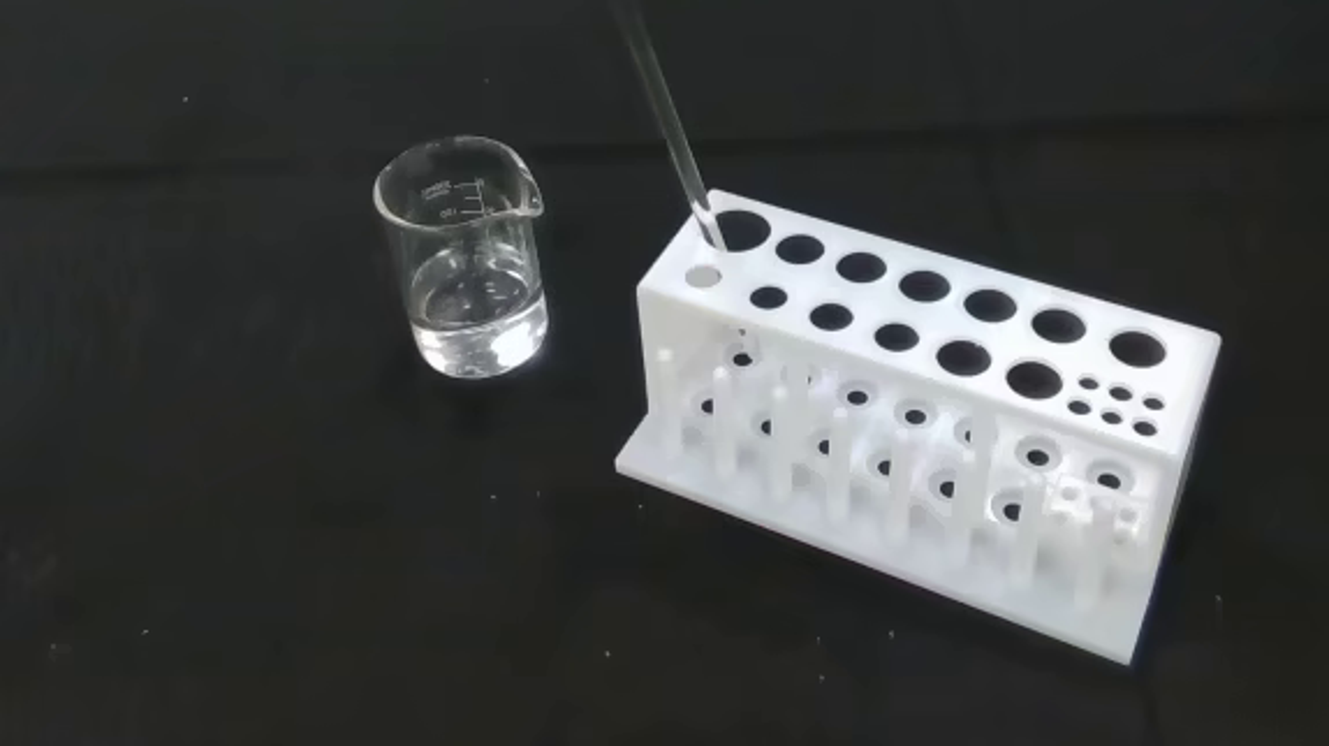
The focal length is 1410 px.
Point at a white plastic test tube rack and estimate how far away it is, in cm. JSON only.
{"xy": [964, 427], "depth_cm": 56.3}
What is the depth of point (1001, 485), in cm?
56.4
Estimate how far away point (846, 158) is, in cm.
79.7
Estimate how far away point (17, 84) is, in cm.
87.1
